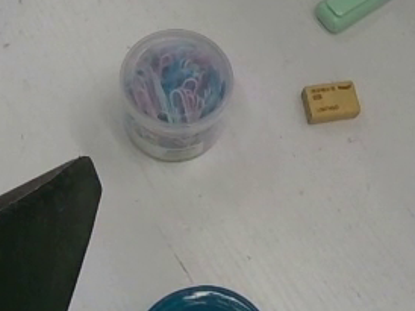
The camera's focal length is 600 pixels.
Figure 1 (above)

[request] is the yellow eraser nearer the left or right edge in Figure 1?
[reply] right
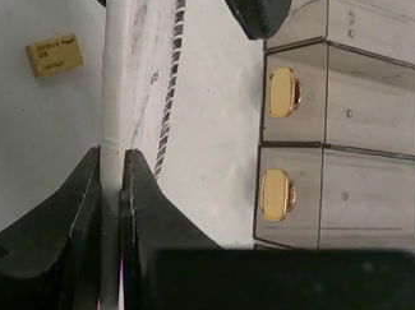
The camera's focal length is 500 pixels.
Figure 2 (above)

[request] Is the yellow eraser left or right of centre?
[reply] left
